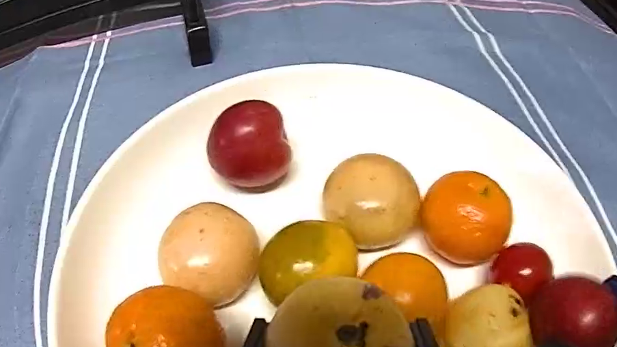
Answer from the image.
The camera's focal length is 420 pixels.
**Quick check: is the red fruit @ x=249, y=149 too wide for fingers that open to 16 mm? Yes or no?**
yes

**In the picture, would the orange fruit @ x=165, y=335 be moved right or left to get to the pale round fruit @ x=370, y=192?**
right

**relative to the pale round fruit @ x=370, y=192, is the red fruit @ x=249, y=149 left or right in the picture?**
left

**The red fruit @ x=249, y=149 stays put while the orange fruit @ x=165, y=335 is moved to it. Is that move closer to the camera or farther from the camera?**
farther

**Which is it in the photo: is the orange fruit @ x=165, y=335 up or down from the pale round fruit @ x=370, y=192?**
down

